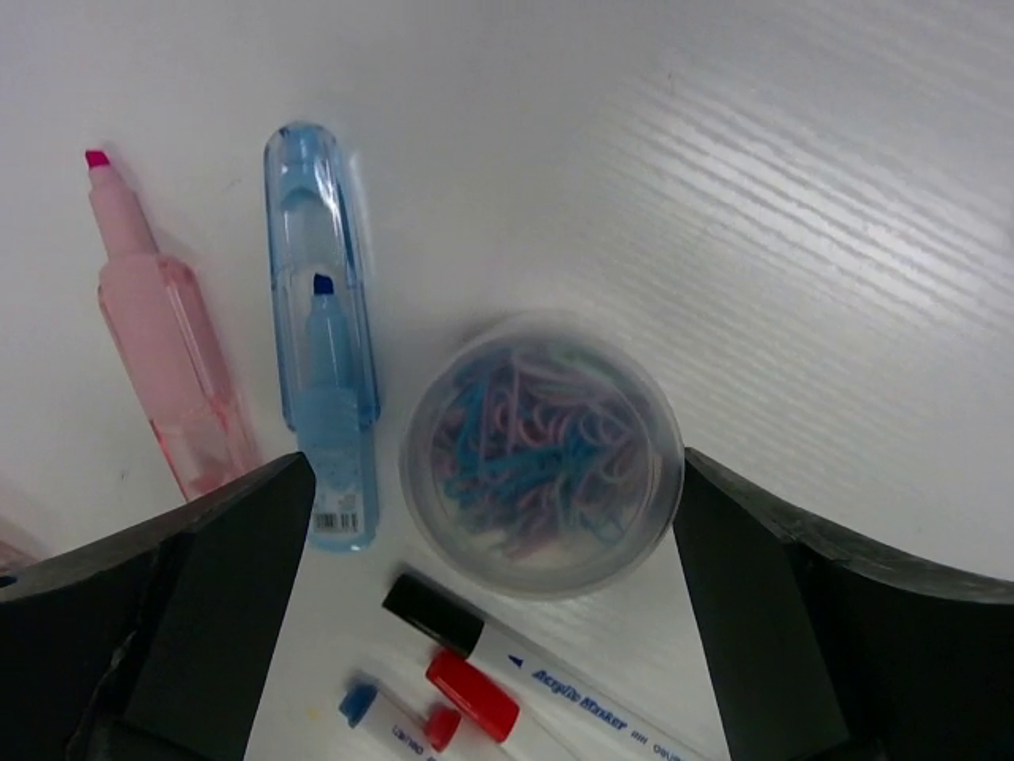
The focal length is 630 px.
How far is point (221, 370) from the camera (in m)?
0.183
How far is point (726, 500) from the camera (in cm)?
11.0
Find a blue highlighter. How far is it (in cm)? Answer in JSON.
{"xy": [325, 371], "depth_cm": 17.4}
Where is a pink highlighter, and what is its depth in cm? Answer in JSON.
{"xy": [157, 341], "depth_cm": 17.5}
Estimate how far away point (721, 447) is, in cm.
17.9
